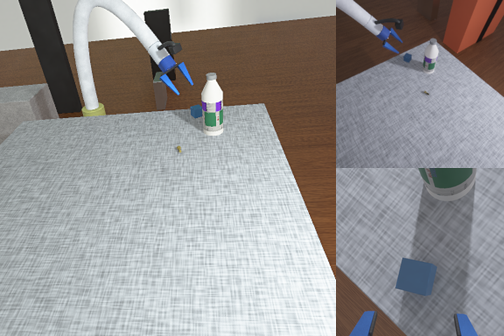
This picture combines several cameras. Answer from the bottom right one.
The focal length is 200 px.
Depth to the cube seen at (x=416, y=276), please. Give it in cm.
20.9
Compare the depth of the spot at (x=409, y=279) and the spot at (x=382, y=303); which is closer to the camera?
spot at (x=409, y=279)
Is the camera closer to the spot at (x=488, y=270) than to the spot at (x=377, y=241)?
yes
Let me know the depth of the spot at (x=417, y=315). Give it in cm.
23.6
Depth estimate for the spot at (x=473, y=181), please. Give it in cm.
23.9
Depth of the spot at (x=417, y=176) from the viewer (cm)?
26.8
